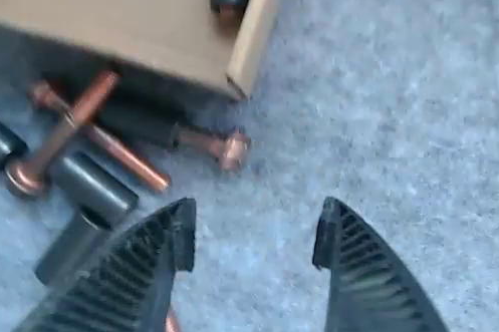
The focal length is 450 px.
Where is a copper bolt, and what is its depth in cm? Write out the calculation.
Position in the image: (25, 173)
Edge pixels: (12, 191), (106, 98)
Size in pixels = sqrt((106 - 12)^2 + (191 - 98)^2) = 132 px
True size ≈ 5.9 cm
Depth = focal length * true size / size in pixels = 450 * 5.9 / 132 = 20.1 cm
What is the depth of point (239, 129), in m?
0.198
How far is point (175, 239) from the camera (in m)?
0.110
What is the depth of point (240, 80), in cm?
15.2
